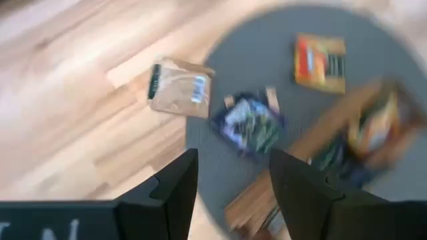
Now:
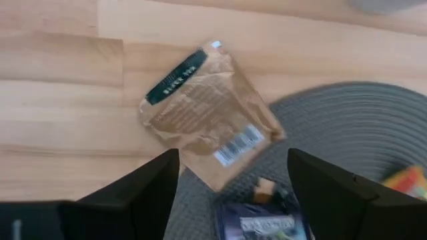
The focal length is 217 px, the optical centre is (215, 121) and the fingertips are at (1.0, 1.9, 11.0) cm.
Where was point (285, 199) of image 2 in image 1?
[241, 96]
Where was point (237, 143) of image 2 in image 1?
[197, 88]
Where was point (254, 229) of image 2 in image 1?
[234, 119]
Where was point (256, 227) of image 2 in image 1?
[234, 118]
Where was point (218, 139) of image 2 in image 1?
[188, 92]
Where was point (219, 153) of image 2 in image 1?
[192, 98]
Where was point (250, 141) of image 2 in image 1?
[201, 83]
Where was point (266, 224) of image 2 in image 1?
[237, 114]
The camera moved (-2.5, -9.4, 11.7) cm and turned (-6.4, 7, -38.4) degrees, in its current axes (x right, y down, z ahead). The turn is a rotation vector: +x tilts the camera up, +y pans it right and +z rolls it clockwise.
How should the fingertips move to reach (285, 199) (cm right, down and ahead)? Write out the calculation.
Match in image 1: (241, 96)
Lens distortion: small
Corrected for the turn = (241, 96) rotated by (6.4, -7, 38.4) degrees = (234, 86)
Disparity in y = 86 - 199 = -113 px
Pixels from centre = 86 - 121 = -35 px
Depth = (focal length * move down - pixels from centre * move ahead) / disparity = (217 * (-9.4) - (-35) * 11.7) / (-113) = (-2039.8 - (-409.5)) / (-113) = -1630.3 / (-113) = 14.4 cm
Right of the camera = (x - centre x) * depth / focal length = (285 - 215) * 14.4 / 217 = 4.6 cm
Down from the camera = (y - centre y) * depth / focal length = (199 - 121) * 14.4 / 217 = 5.2 cm
From the fingertips = (right, down, depth) - fingertips = (4.6, 5.2, 14.4) - (1.0, 1.9, 11.0) = (3.6, 3.3, 3.4) cm
Between the fingers? no
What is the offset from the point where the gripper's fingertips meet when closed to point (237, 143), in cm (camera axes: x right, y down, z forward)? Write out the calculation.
Match in image 1: (197, 88)
Lens distortion: small
Corrected for the turn = (197, 88) rotated by (6.4, -7, 38.4) degrees = (205, 51)
Disparity in y = 51 - 143 = -92 px
Pixels from centre = 51 - 121 = -70 px
Depth = (focal length * move down - pixels from centre * move ahead) / disparity = (217 * (-9.4) - (-70) * 11.7) / (-92) = (-2039.8 - (-819)) / (-92) = -1220.8 / (-92) = 13.3 cm
Right of the camera = (x - centre x) * depth / focal length = (237 - 215) * 13.3 / 217 = 1.3 cm
Down from the camera = (y - centre y) * depth / focal length = (143 - 121) * 13.3 / 217 = 1.3 cm
From the fingertips = (right, down, depth) - fingertips = (1.3, 1.3, 13.3) - (1.0, 1.9, 11.0) = (0.3, -0.6, 2.3) cm
Between the fingers? no
